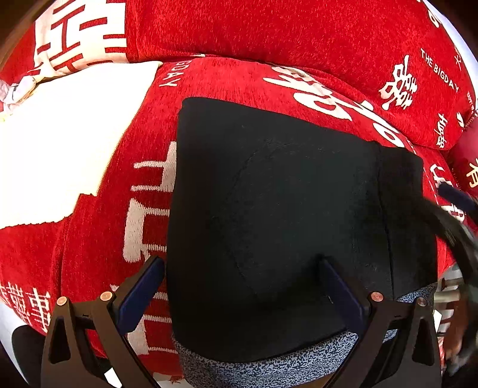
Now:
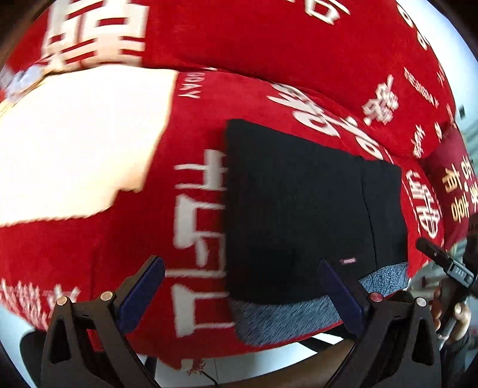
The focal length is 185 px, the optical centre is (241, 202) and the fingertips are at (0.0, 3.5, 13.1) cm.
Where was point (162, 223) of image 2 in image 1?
[114, 232]
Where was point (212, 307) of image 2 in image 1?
[163, 333]
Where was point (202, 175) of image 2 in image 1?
[161, 173]
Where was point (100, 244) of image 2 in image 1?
[63, 250]
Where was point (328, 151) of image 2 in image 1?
[329, 132]
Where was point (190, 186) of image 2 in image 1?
[145, 187]
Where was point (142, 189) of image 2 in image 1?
[99, 193]
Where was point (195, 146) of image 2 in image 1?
[159, 140]
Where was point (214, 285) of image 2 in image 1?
[163, 308]
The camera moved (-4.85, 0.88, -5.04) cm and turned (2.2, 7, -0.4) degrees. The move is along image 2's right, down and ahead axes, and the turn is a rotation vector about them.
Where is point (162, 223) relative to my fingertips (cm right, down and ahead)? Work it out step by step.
Same point in image 1: (114, 232)
Lens distortion: too large to triangulate
Estimated depth: about 16.3 cm
Right of the camera: about -7.4 cm
Down from the camera: about 2.1 cm
From the fingertips = (right, down, depth) - fingertips = (-7.4, 2.1, 16.3) - (0.0, 3.5, 13.1) = (-7.4, -1.4, 3.2) cm
Between the fingers? no
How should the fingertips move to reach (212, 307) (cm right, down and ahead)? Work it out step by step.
Same point in image 1: (163, 333)
Lens distortion: too large to triangulate
Estimated depth: about 14.4 cm
Right of the camera: about -2.5 cm
Down from the camera: about 9.4 cm
From the fingertips = (right, down, depth) - fingertips = (-2.5, 9.4, 14.4) - (0.0, 3.5, 13.1) = (-2.5, 5.9, 1.3) cm
Between the fingers? no
